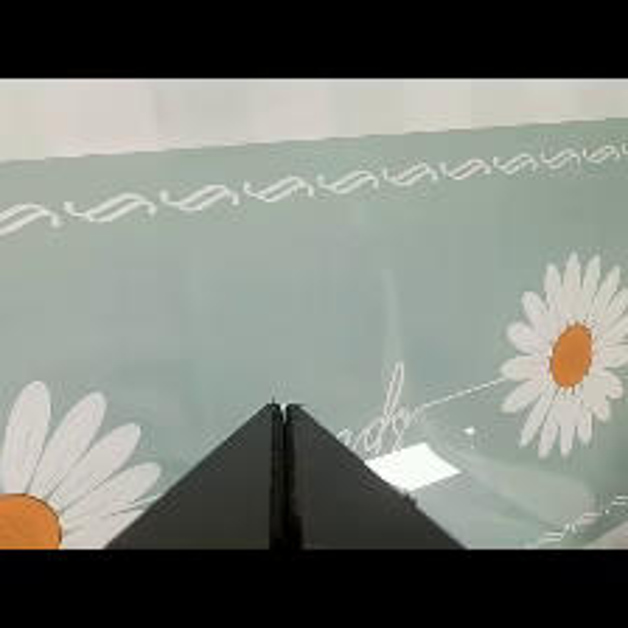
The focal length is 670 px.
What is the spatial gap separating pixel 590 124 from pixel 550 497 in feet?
0.70

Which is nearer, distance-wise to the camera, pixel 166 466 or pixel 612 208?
pixel 166 466

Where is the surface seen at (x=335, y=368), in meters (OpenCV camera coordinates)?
(0.019, 0.020, 0.301)

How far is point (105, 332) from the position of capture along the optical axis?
24.5 centimetres

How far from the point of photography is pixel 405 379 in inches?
12.76

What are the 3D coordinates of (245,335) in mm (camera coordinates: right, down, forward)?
(-19, 4, 275)

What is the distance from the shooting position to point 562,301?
373 millimetres

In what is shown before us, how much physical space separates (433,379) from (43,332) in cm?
18.7

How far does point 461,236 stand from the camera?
12.89 inches

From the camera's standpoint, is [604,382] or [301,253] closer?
[301,253]

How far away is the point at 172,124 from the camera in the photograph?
0.806ft

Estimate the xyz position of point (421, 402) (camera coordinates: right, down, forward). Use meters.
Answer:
(0.064, 0.038, 0.332)

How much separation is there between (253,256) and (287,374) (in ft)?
0.17

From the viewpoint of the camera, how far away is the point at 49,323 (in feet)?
0.77

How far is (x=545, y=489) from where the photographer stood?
39.6 cm

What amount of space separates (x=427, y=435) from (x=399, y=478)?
0.083 ft

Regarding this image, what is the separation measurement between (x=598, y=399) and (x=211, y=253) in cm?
27.0

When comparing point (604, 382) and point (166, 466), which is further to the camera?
point (604, 382)

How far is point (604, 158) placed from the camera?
372mm

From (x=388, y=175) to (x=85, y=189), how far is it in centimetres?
13.3

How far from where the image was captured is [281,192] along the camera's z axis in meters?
0.27
